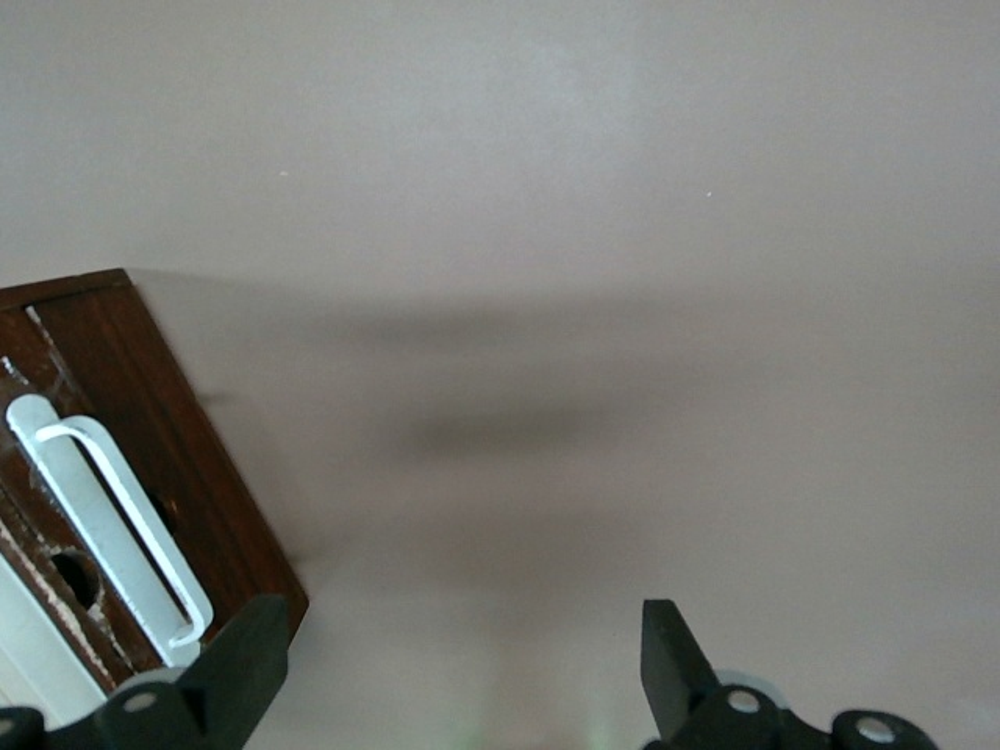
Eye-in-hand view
- fingertip plane to the drawer at column 147, row 455: 28.3 cm
- the drawer at column 147, row 455 L-R distance from jaws: 25.3 cm to the left
